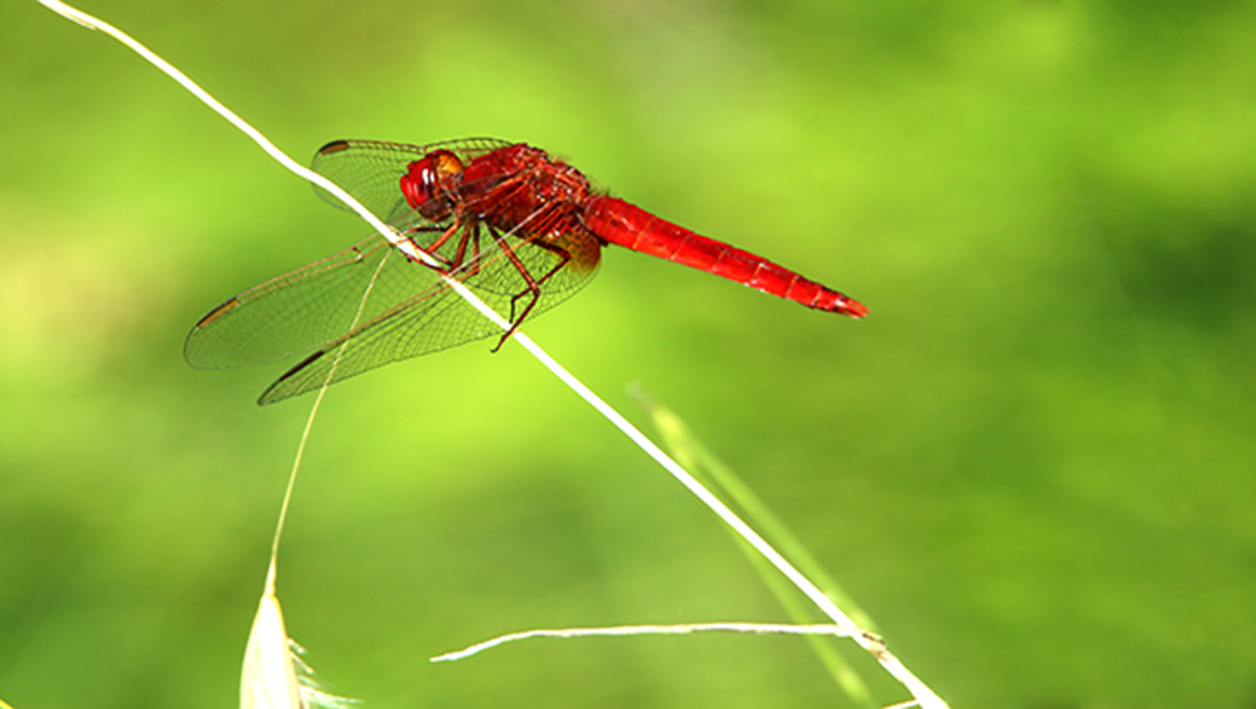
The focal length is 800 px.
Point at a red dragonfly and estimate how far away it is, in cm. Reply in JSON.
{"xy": [470, 243], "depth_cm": 5.9}
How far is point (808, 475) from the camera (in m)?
0.054
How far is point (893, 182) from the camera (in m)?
0.070
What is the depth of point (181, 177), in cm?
6.6
